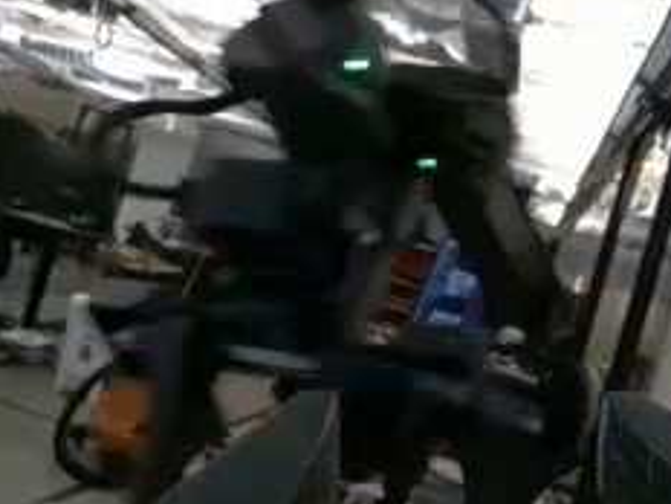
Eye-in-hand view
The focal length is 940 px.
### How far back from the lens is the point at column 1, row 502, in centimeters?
395.8

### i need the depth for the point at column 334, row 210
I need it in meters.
0.402

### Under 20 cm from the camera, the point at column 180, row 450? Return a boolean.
False

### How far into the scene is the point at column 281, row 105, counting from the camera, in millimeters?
399

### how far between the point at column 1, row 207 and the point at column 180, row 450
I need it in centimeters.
591.1

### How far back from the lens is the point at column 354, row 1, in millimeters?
436

